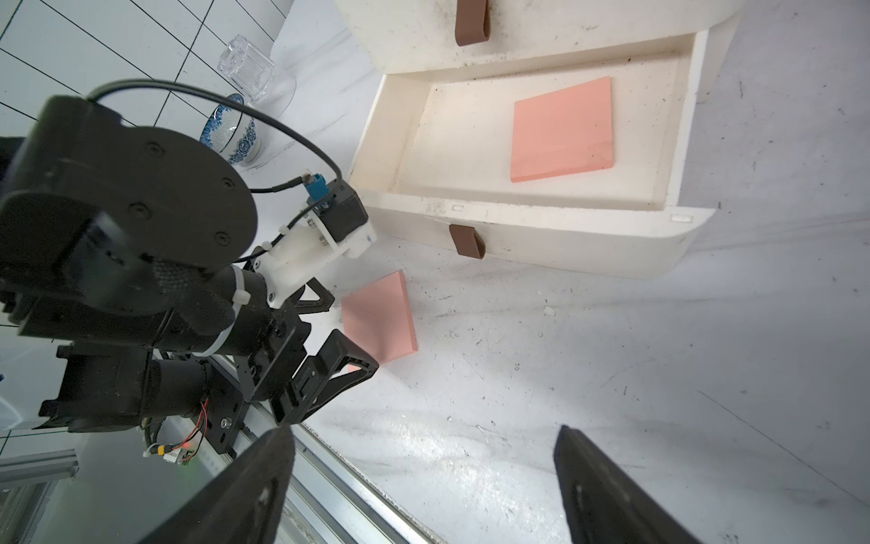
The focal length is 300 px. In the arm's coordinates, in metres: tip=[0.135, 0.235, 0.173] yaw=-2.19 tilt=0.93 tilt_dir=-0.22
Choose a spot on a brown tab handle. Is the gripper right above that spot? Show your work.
Brown tab handle: at (476, 21)
Spot straight below the gripper: (523, 418)
Offset right in the picture ≈ 0.019 m (measured parallel to the ground, though from here the point appears left of the landing spot)
Offset up in the picture ≈ 0.218 m
Picture right, in the arm's axes = (cos(yaw), sin(yaw)) = (cos(-2.19), sin(-2.19)) = (-0.580, -0.814)
Picture up, in the arm's axes = (-sin(yaw), cos(yaw)) = (0.814, -0.580)
Move = offset right × picture right + offset up × picture up = 0.019 × (-0.580, -0.814) + 0.218 × (0.814, -0.580) = (0.166, -0.142) m
New position = tip + move = (0.135, 0.235) + (0.166, -0.142) = (0.301, 0.093) m
Length of the move = √(0.166² + (-0.142)²) = 0.218 m
Lined up (within 0.02 m)? 0.218 ≥ 0.02, so no
